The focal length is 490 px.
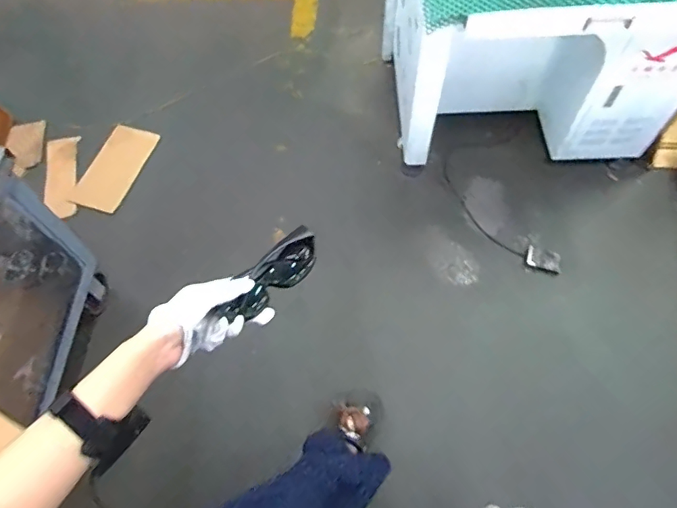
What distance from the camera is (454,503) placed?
1260 mm

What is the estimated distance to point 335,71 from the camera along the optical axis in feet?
6.846

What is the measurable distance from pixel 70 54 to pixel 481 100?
5.790 ft

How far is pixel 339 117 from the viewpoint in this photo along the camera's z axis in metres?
1.953

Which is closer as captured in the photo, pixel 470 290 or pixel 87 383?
pixel 87 383

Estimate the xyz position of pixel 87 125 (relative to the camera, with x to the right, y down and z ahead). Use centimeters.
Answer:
(-104.3, -53.5, 198.2)

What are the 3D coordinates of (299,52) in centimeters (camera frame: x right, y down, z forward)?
(-17.6, -89.8, 213.4)

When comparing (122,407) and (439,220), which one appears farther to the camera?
(439,220)

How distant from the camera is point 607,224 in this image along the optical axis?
5.520ft

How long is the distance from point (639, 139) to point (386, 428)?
1.271 m

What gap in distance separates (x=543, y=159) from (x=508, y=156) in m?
0.132

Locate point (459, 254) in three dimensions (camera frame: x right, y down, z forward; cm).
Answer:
(41.2, 0.2, 168.3)

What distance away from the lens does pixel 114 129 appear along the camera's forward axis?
6.372 feet

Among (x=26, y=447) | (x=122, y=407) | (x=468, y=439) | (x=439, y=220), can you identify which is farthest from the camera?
(x=439, y=220)

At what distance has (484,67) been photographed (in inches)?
64.31

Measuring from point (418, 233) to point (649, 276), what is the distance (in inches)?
28.20

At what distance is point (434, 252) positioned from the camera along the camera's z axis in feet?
5.555

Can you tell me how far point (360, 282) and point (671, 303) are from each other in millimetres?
942

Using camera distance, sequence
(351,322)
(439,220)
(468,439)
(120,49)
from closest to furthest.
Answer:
(468,439) < (351,322) < (439,220) < (120,49)

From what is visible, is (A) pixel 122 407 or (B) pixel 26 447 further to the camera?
(A) pixel 122 407

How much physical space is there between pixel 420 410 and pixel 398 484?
0.673 ft

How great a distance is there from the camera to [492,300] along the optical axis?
1589mm

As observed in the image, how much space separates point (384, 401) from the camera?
144.4cm
